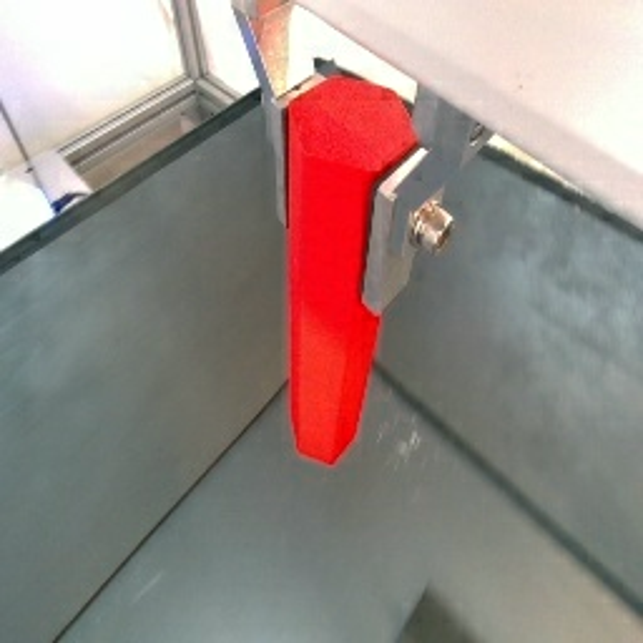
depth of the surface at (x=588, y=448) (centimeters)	34.6
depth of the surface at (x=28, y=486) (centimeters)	31.4
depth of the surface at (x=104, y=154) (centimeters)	73.4
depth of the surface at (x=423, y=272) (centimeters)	42.5
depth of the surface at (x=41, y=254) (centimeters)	32.1
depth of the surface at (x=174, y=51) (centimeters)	85.3
